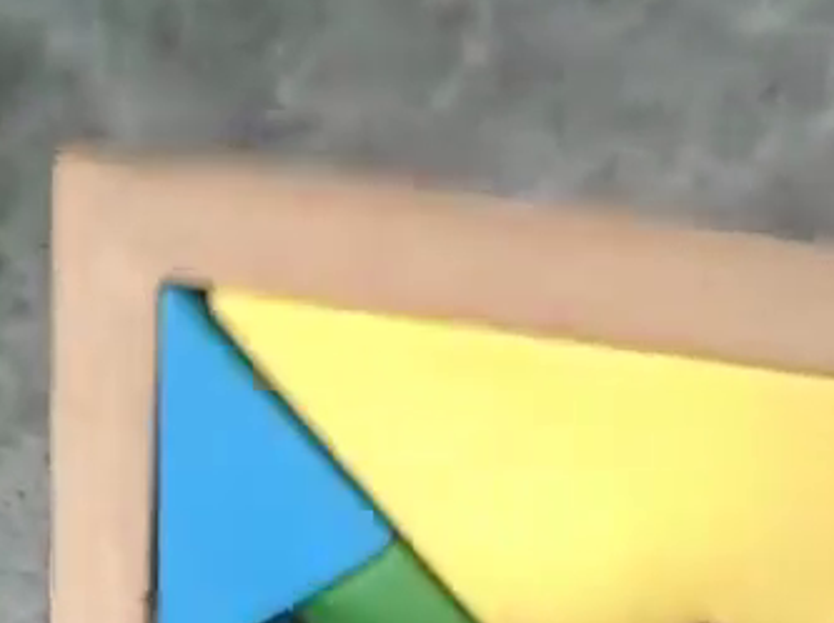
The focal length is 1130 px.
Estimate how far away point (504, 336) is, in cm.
10.8
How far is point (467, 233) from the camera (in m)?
0.105
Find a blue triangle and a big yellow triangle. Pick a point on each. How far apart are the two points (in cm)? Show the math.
Blue triangle: at (264, 521), depth ~ 11.9 cm
Big yellow triangle: at (604, 496), depth ~ 11.6 cm
Gap in the image plane ~ 3.5 cm
Depth gap = 11.9 - 11.6 = 0.3 cm
Distance = sqrt(gap in the image plane**2 + depth gap**2) = sqrt(3.5**2 + 0.3**2) = 3.5 cm
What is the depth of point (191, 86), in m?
0.105
